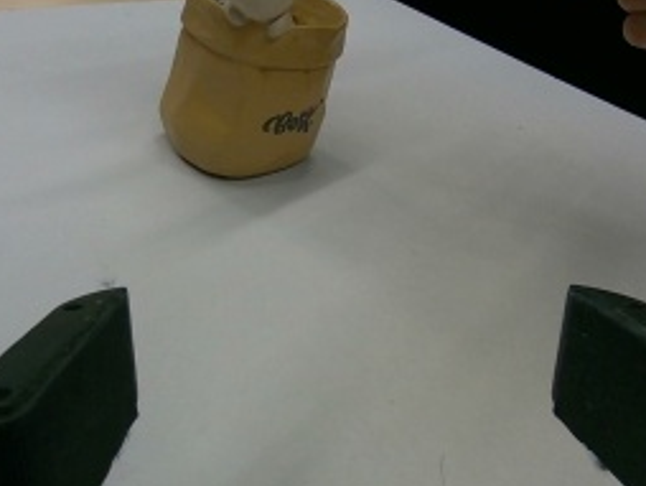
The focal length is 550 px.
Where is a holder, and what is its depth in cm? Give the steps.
Position in the image: (255, 92)
Endpoints: (173, 58), (326, 95)
Size in the image = √((326 - 173)² + (95 - 58)²) = 157 px
Real size ≈ 7.5 cm
Depth = focal length · real size / size in the image = 550 · 7.5 / 157 = 26.3 cm
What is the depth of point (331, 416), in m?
0.188
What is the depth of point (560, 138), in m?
0.426
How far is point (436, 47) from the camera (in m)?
0.528
